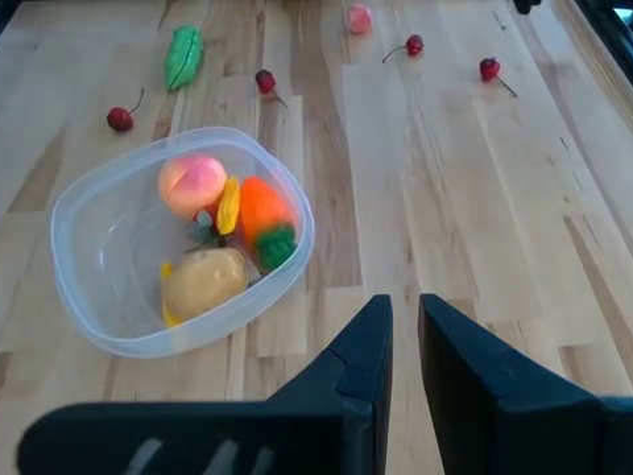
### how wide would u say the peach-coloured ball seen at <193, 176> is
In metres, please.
~0.052 meters

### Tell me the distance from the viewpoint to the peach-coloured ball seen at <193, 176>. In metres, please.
~0.333 meters

